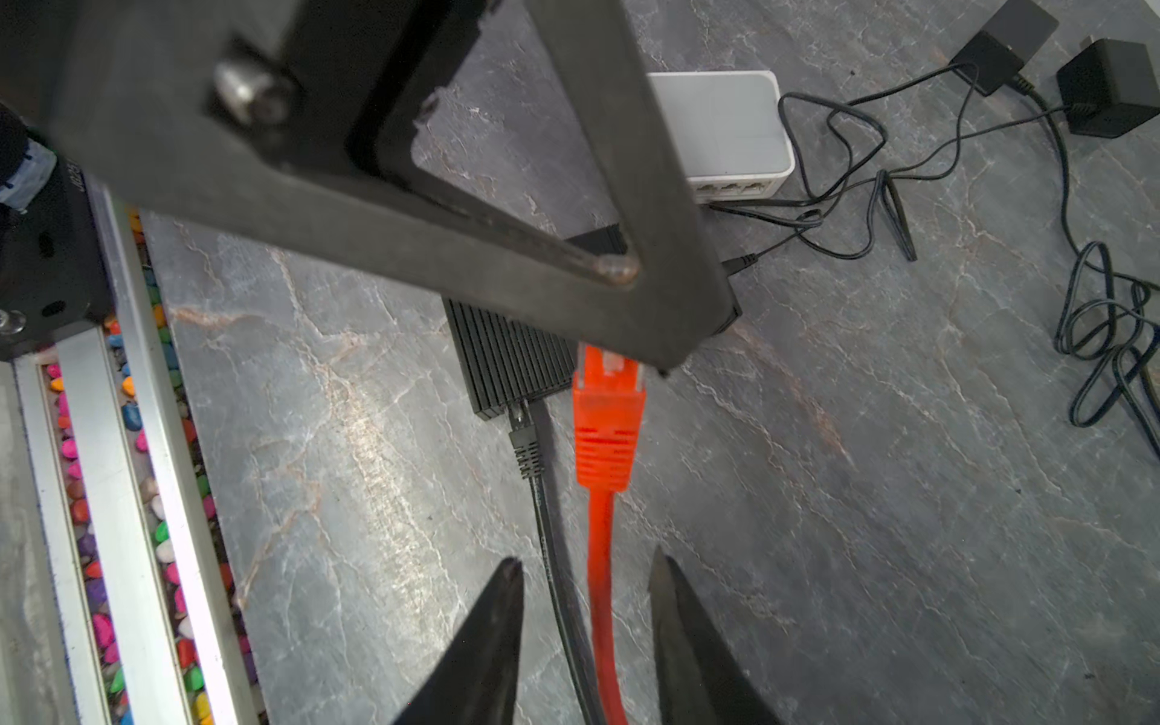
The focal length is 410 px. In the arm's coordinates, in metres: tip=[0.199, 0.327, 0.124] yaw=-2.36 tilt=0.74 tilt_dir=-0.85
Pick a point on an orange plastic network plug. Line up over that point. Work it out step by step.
Orange plastic network plug: at (608, 432)
Where the gripper would land: (580, 576)
Error right in the picture ≈ 0.003 m
Error up in the picture ≈ 0.030 m
Picture right, in the arm's axes = (cos(yaw), sin(yaw)) = (cos(-2.36), sin(-2.36)) = (-0.710, -0.704)
Picture up, in the arm's axes = (-sin(yaw), cos(yaw)) = (0.704, -0.710)
Move = error right * picture right + error up * picture up = 0.003 * (-0.710, -0.704) + 0.030 * (0.704, -0.710) = (0.019, -0.023) m
New position = tip + move = (0.199, 0.327) + (0.019, -0.023) = (0.218, 0.304) m
Distance to move = sqrt(0.019^2 + (-0.023)^2) = 0.030 m
Already lined up (within 0.02 m)? 0.030 >= 0.02, so no
